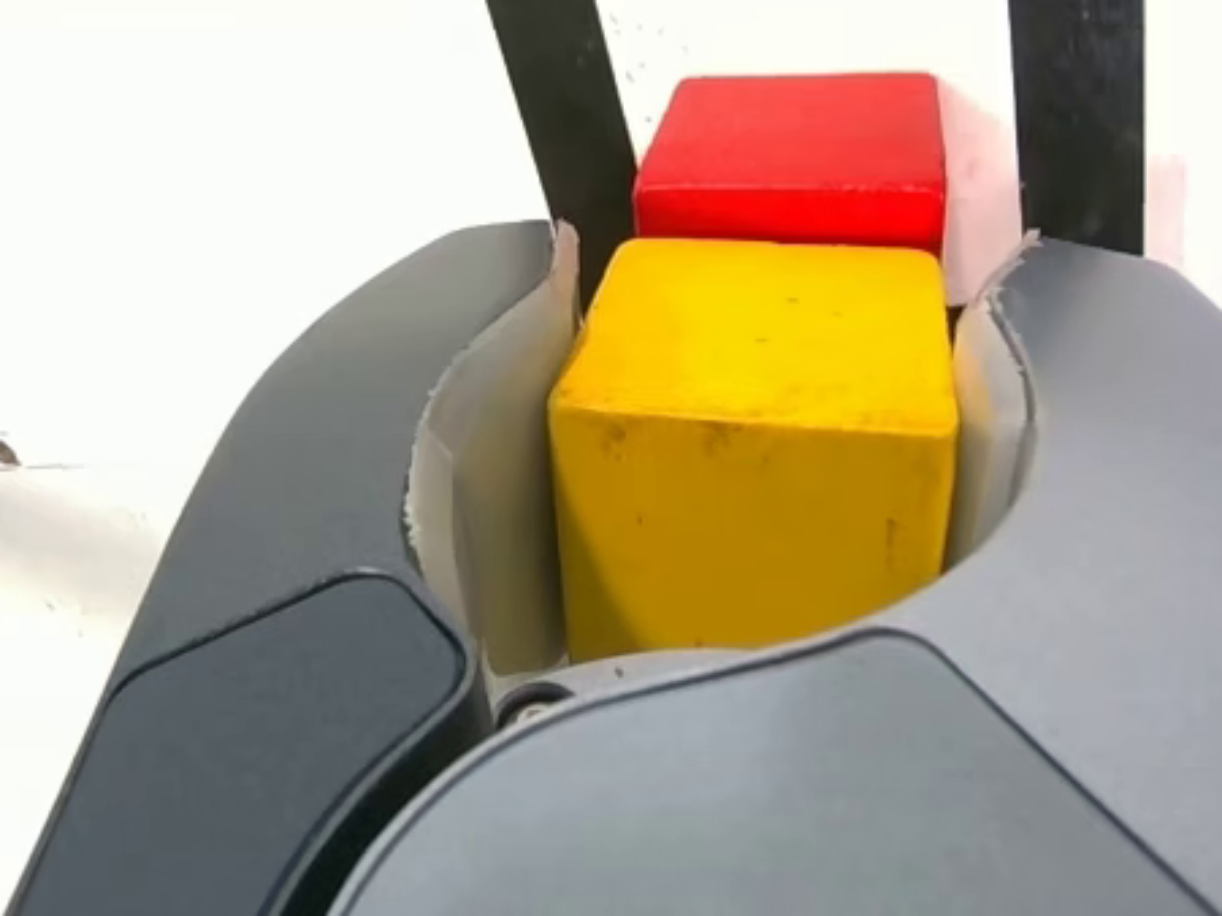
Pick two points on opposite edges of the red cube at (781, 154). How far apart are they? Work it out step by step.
True span ≈ 3.9 cm
Opposite edges: (651, 146), (943, 164)
Span in pixels = √((943 − 651)² + (164 − 146)²) = 293 px
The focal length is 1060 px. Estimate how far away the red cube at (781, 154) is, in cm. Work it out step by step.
Depth = focal length × true span / span in pixels = 1060 × 3.9 / 293 = 14.1 cm
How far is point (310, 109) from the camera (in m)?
0.192
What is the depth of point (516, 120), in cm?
18.4
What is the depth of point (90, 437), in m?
0.257
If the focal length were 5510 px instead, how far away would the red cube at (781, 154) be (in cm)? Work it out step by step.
Depth = focal length × true span / span in pixels = 5510 × 3.9 / 293 = 73.3 cm
